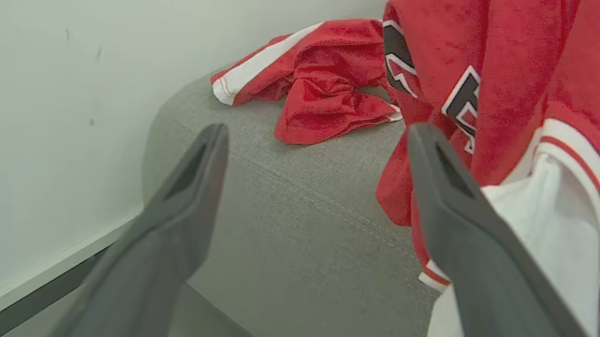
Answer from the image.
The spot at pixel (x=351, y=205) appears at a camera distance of 16.9 in.
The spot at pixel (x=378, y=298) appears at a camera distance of 16.2 in.
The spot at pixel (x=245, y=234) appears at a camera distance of 19.4 in.
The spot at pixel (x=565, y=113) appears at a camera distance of 7.7 in.
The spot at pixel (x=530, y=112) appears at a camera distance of 8.8 in.
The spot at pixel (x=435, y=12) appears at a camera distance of 9.7 in.
